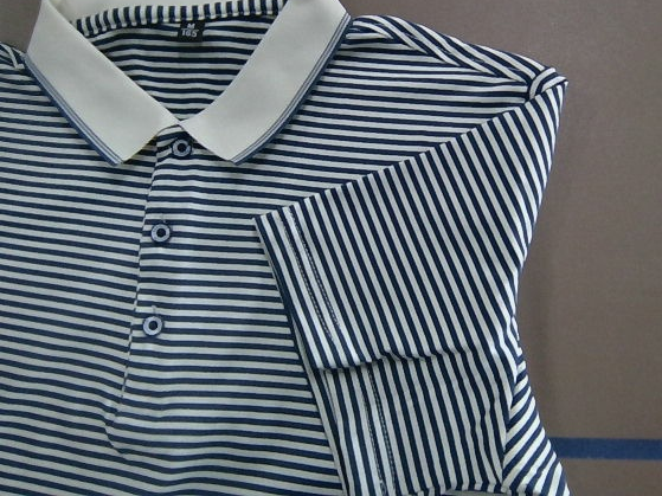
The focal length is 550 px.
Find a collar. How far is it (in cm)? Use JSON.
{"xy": [116, 116], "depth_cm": 31.3}
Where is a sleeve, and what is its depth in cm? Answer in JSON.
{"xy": [398, 262], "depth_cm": 29.0}
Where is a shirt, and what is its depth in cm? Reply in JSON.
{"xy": [272, 193], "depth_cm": 30.4}
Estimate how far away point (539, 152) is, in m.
0.288
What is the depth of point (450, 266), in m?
0.286
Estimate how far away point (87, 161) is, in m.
0.316
